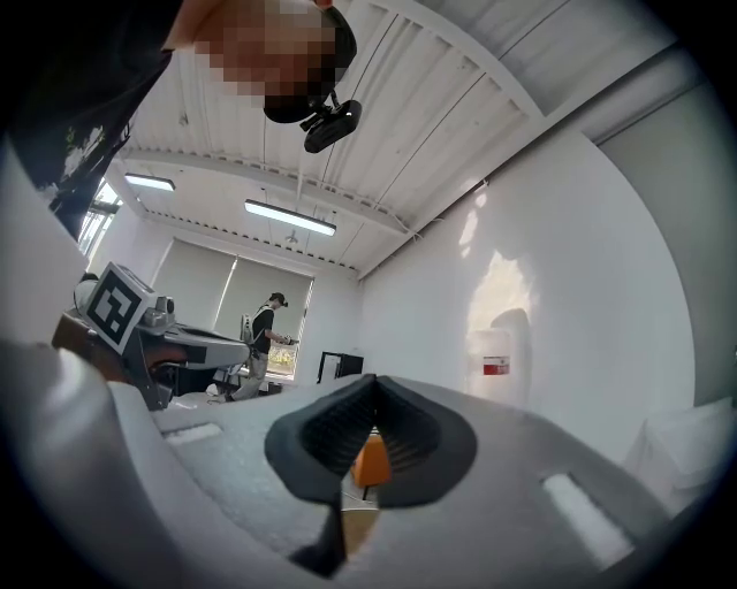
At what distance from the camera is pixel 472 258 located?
1469mm

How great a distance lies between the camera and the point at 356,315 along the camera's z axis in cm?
381.2

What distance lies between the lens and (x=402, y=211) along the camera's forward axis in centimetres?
222.1

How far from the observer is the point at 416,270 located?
227.2 cm

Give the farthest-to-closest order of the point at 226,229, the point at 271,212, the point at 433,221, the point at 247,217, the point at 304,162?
the point at 226,229 > the point at 247,217 > the point at 433,221 > the point at 271,212 > the point at 304,162

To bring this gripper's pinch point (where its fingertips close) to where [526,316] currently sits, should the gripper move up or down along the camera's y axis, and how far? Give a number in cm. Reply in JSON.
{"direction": "down", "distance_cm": 13.2}

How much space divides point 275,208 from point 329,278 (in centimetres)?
211.1

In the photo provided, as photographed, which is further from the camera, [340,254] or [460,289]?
[340,254]

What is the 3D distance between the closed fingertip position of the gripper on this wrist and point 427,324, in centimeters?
183.7

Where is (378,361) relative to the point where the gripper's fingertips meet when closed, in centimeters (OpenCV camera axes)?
(10.6, 104.7, 239.9)

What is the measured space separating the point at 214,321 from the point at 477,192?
4.768m

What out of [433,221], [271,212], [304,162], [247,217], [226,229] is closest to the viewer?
[304,162]

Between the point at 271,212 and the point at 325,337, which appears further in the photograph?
the point at 325,337

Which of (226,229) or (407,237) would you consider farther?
(226,229)

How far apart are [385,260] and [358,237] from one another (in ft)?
2.307

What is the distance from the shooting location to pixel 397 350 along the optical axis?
2.161m

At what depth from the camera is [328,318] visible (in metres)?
3.578

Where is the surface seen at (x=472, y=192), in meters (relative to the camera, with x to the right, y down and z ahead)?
(1.105, -1.060, 1.601)

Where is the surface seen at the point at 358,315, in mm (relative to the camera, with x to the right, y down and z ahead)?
(-291, 595, 3833)

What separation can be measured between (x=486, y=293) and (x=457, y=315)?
33.2 cm

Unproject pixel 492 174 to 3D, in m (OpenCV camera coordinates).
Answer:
(1.237, -1.183, 1.375)

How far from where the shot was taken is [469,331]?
1316mm

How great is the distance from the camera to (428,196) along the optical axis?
1918 mm

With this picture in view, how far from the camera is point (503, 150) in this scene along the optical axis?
1077 mm

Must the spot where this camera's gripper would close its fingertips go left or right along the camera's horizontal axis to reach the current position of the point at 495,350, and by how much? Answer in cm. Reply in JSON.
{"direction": "right", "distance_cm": 72.6}

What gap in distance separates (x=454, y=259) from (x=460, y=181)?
2.793 feet

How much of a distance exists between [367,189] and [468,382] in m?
2.180
